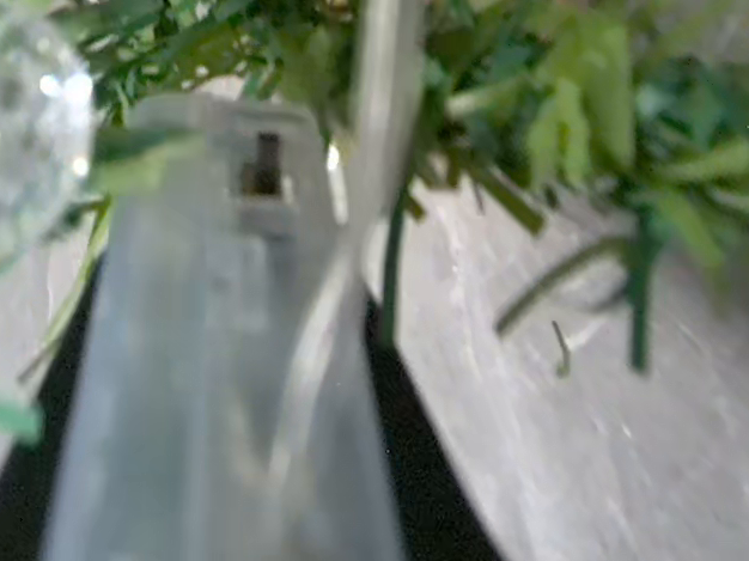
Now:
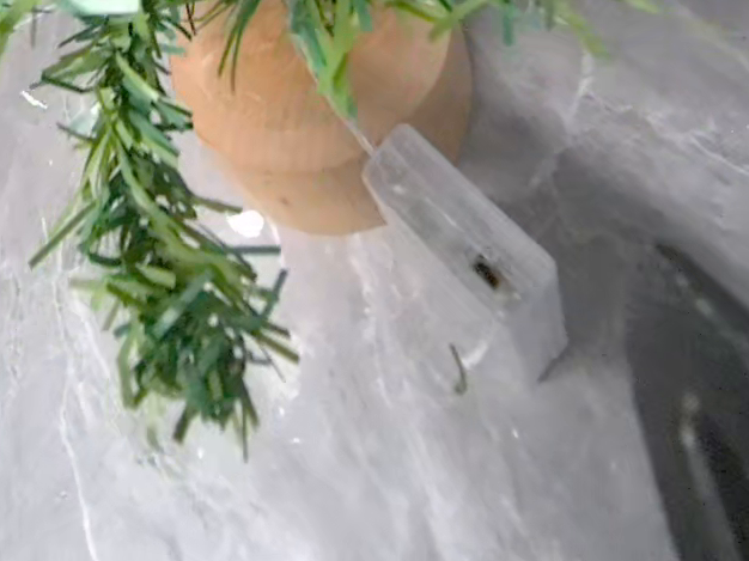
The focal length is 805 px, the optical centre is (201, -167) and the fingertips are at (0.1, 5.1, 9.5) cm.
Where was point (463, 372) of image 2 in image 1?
[567, 354]
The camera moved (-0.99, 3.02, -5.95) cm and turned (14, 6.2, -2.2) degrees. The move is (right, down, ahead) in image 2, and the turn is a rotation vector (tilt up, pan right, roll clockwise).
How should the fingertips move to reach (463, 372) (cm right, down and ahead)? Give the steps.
Same point in image 1: (567, 354)
Lens distortion: small
Without the rotation = (567, 354) rotated by (-14, -6.2, 2.2) degrees = (507, 673)
Disparity in y = 673 - 372 = 301 px
Pixels from centre = 673 - (-167) = 840 px
Depth = (focal length × move down - pixels from centre × move ahead) / disparity = (805 × 3.02 - 840 × (-5.95)) / 301 = (2431.1 - (-4998)) / 301 = 7429.1 / 301 = 24.7 cm
Right of the camera ≈ 8.0 cm
Down from the camera ≈ 15.5 cm
From the fingertips = (right, down, depth) - fingertips = (8.0, 15.5, 24.7) - (0.1, 5.1, 9.5) = (7.9, 10.4, 15.2) cm
If I closed now, would that point be between the fingertips? no
